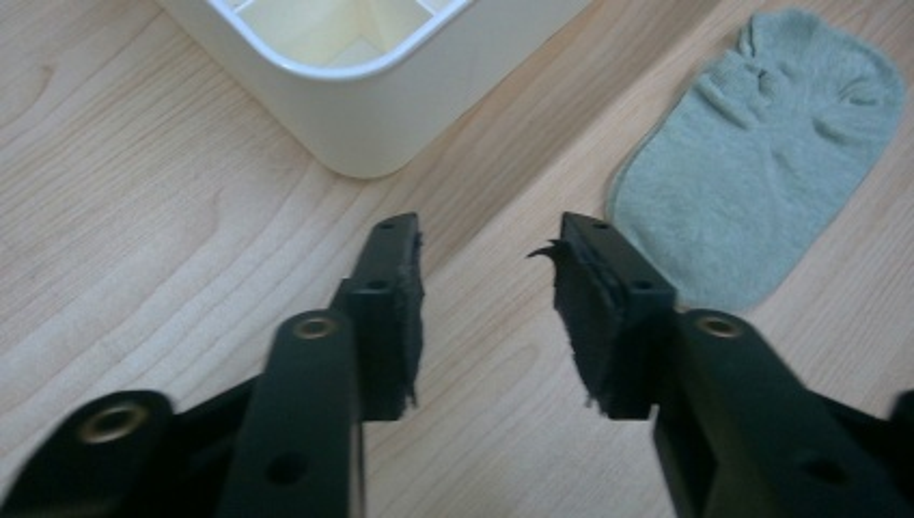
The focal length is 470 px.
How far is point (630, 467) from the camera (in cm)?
16.8
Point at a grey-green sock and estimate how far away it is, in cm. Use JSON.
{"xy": [740, 178], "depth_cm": 20.2}
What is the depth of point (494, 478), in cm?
16.4
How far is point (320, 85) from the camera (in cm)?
11.8
